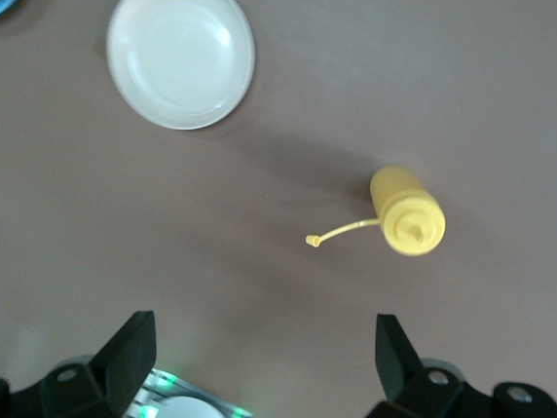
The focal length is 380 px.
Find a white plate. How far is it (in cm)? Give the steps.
Location: (179, 35)
Edge pixels: (107, 51), (253, 51)
Span in the image = 253 - 107 = 146 px
True span: about 20.3 cm
Distance from the camera = focal length * true span / span in the image = 380 * 20.3 / 146 = 52.8 cm
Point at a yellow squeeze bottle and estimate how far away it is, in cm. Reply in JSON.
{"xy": [411, 218], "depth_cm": 37.1}
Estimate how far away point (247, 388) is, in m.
0.655
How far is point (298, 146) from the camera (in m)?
0.538
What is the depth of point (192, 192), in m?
0.574
